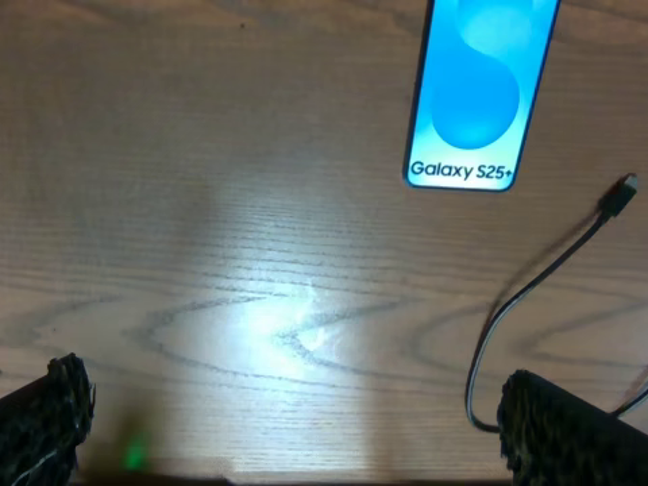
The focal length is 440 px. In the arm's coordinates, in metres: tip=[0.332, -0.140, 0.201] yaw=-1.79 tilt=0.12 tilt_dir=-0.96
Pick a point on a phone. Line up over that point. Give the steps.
Phone: at (488, 35)
Spot straight below the gripper: (267, 181)
Offset right in the picture ~ 0.129 m
Offset up in the picture ~ 0.090 m
Picture right, in the arm's axes = (cos(yaw), sin(yaw)) = (cos(-1.79), sin(-1.79)) = (-0.217, -0.976)
Picture up, in the arm's axes = (-sin(yaw), cos(yaw)) = (0.976, -0.217)
Move = offset right * picture right + offset up * picture up = 0.129 * (-0.217, -0.976) + 0.090 * (0.976, -0.217) = (0.060, -0.145) m
Target = tip + move = (0.332, -0.140) + (0.060, -0.145) = (0.392, -0.285) m
Length of the move = sqrt(0.060**2 + (-0.145)**2) = 0.157 m
Already lined up (within 0.02 m)? 0.157 >= 0.02, so no
